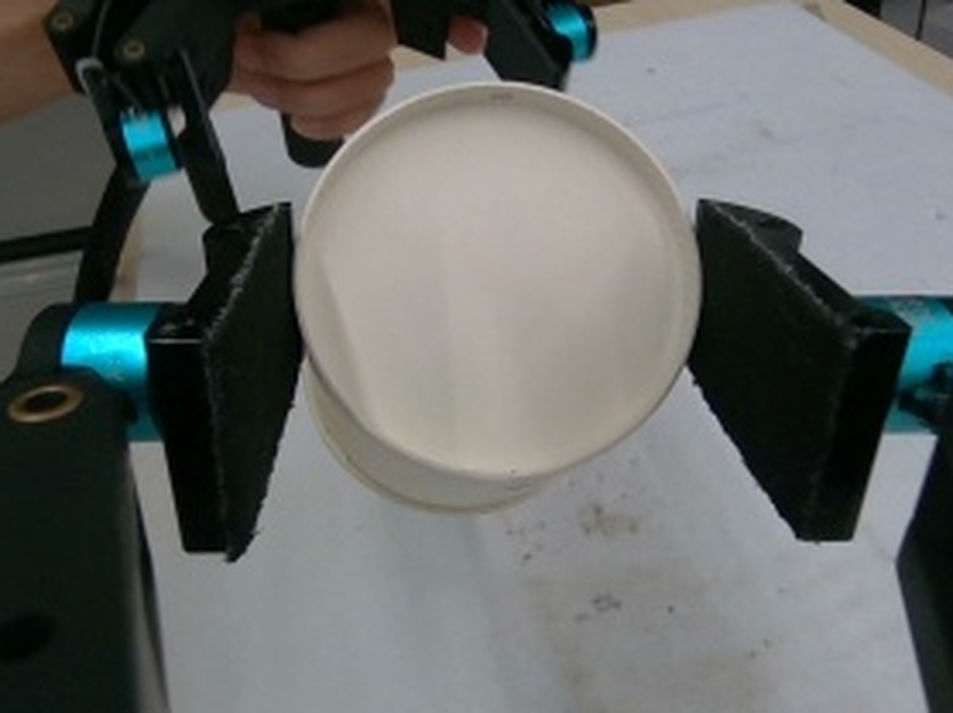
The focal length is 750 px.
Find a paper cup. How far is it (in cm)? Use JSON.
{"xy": [498, 293], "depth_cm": 10.0}
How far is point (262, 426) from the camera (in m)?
0.088
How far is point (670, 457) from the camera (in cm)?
29.0
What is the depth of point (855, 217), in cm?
38.8
